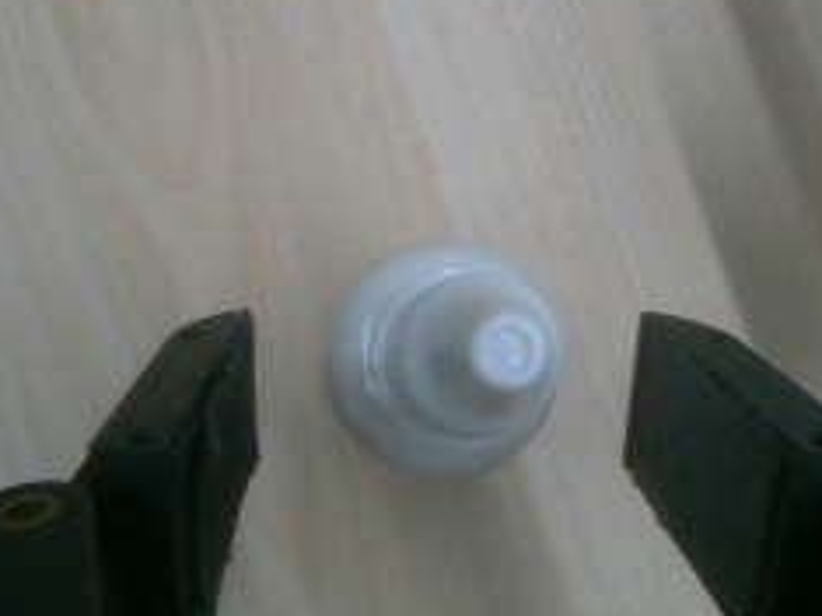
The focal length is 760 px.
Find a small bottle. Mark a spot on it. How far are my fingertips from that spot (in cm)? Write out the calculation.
Where the fingertips would meet: at (432, 373), depth ≈ 11.2 cm
Small bottle: at (442, 355), depth ≈ 13.3 cm
Ahead = object depth − fingertip depth = 13.3 − 11.2 = 2.1 cm
Right of the fingertips ≈ 0.3 cm
Down from the fingertips ≈ -0.2 cm
Distance = √(ahead² + right² + down²) = √(2.1² + 0.3² + (-0.2)²) = 2.1 cm
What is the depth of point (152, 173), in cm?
14.2
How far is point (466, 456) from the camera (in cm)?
14.2
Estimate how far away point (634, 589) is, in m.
0.144
